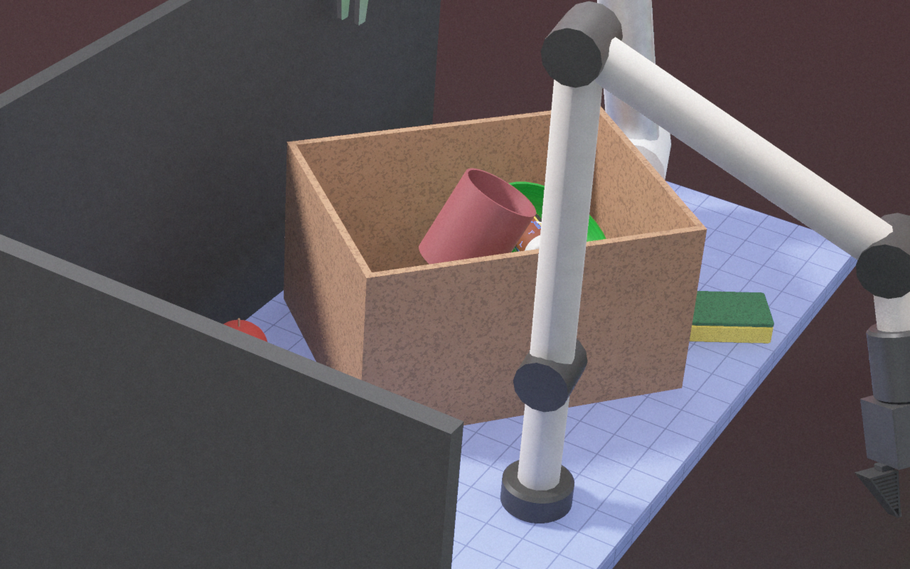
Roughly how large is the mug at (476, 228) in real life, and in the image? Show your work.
True size: about 9.0 cm
Opposite edges: (442, 207), (512, 250)
Size in the image = sqrt((512 - 442)^2 + (250 - 207)^2) = 82 px
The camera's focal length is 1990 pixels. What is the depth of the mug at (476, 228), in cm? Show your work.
Distance = focal length * true size / size in the image = 1990 * 9.0 / 82 = 218.4 cm
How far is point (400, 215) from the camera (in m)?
2.43
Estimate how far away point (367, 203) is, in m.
2.40
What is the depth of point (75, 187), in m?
2.19
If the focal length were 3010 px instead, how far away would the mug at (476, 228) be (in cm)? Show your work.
Distance = focal length * true size / size in the image = 3010 * 9.0 / 82 = 330.4 cm
